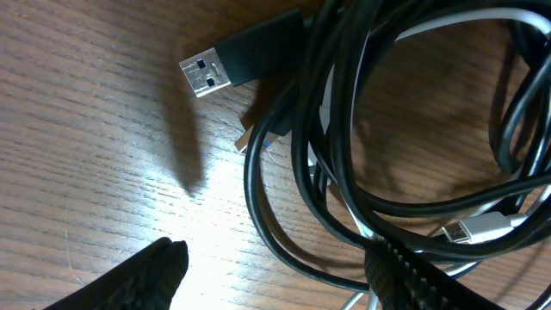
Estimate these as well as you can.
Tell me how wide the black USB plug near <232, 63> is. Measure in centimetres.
1.4 cm, roughly.
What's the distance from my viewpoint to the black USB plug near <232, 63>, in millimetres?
Its depth is about 88 mm.
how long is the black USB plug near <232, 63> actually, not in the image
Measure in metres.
Best guess, 0.040 m.
